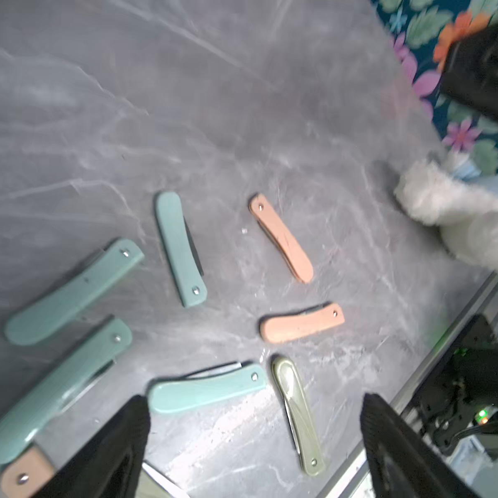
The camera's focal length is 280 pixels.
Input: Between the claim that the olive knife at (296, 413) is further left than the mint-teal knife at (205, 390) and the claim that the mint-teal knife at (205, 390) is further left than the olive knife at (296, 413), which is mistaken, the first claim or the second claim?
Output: the first claim
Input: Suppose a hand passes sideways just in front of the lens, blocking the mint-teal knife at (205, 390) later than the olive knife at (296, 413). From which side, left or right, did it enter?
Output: right
